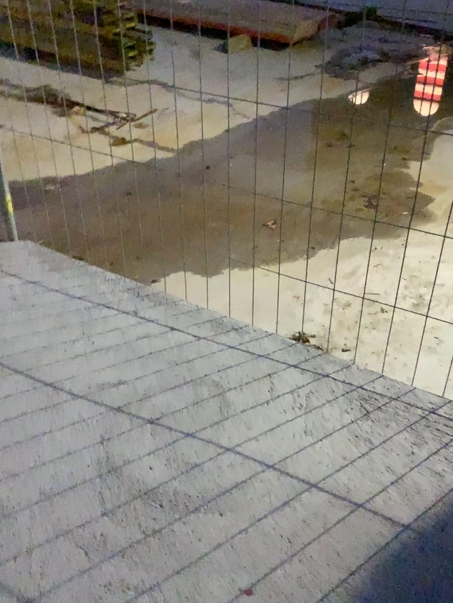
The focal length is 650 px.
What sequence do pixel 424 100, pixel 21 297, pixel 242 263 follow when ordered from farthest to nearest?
1. pixel 242 263
2. pixel 21 297
3. pixel 424 100

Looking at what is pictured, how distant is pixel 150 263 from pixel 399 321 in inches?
51.1

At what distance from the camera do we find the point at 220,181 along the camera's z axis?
13.9ft

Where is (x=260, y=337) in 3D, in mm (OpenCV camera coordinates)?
(124, 130, 2343)

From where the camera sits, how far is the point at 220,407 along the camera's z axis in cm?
204

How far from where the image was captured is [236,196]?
4039 mm

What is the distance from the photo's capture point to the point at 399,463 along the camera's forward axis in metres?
1.82

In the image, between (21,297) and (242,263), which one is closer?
(21,297)

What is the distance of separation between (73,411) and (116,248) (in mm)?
1570

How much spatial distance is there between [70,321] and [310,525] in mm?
1279

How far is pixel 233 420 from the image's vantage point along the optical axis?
1.99m

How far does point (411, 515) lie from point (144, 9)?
171 centimetres

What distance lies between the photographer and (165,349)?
2.32 m

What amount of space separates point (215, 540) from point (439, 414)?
80 centimetres

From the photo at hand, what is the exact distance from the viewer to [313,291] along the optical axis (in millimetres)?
3050

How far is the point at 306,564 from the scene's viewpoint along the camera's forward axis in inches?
61.0

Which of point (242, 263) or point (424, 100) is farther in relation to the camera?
point (242, 263)

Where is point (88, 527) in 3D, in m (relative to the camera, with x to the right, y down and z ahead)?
(-0.36, 0.59, 1.67)

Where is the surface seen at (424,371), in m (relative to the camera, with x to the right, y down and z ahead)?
(0.78, 0.28, 2.58)

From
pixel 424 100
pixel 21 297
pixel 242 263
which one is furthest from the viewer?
pixel 242 263

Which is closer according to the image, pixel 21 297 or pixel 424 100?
pixel 424 100

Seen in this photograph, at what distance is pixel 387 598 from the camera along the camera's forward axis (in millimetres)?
1463

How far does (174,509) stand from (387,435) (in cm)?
66
